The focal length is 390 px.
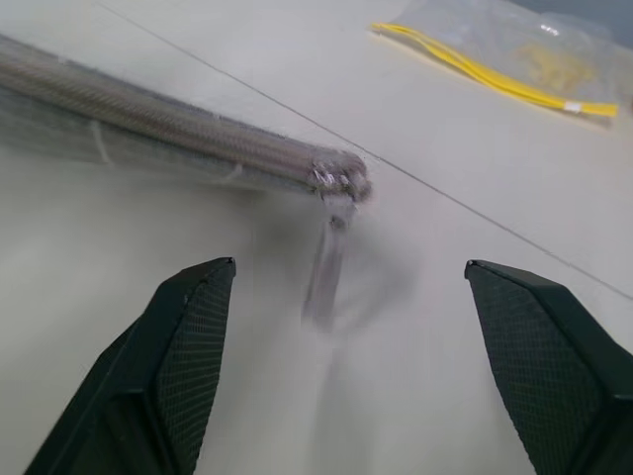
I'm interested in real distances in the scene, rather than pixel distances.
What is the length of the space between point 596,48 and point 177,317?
51.8 cm

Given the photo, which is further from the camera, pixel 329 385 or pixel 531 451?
pixel 329 385

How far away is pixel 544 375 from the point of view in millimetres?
68

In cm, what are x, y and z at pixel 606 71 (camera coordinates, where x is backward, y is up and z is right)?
(-38.4, 16.5, 29.4)

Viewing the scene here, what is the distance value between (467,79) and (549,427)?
0.344 metres

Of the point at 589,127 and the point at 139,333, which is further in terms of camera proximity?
the point at 589,127

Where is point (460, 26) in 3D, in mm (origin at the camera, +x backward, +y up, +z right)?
(-393, 215, 151)

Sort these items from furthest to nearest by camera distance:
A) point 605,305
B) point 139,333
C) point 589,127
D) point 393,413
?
point 589,127 > point 605,305 > point 393,413 > point 139,333

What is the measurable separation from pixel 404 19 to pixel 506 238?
0.270 m

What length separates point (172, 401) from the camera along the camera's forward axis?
0.061 m

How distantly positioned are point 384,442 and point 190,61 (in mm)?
285

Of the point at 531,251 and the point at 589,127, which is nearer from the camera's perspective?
the point at 531,251

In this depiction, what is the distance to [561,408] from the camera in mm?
64

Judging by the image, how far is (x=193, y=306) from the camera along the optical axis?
0.236 feet

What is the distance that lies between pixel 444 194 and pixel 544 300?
0.187m

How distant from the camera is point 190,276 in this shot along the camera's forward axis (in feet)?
0.264

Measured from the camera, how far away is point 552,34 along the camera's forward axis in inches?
16.24

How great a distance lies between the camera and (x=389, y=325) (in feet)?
0.553

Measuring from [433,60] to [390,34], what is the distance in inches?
2.06

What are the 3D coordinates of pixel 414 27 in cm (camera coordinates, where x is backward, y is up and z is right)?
(-38.0, 20.6, 10.1)

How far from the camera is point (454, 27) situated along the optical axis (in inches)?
15.34

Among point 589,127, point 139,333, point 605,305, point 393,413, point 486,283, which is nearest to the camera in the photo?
point 139,333

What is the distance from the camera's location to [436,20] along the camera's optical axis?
39.4cm
